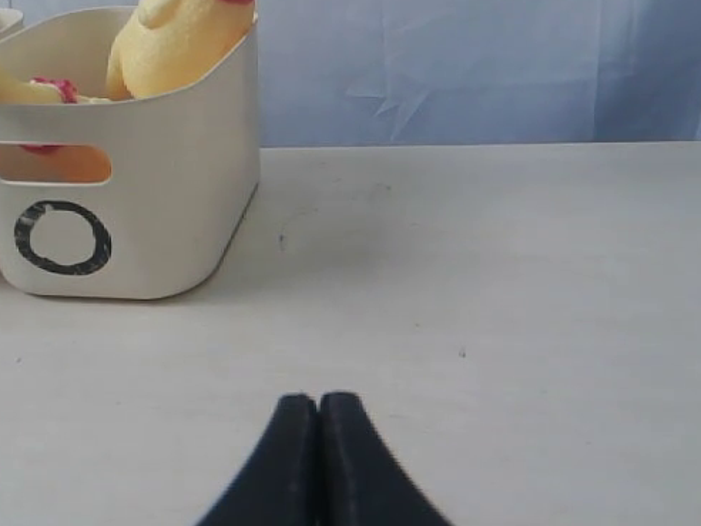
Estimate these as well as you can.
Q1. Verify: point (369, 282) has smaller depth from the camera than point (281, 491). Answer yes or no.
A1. No.

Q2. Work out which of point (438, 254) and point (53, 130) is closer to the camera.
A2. Point (53, 130).

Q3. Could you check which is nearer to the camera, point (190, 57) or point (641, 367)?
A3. Point (641, 367).

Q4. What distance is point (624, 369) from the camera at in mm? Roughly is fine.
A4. 404 mm.

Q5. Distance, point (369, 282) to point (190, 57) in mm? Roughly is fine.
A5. 203 mm.

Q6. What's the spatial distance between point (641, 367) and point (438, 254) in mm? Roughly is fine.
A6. 160 mm.

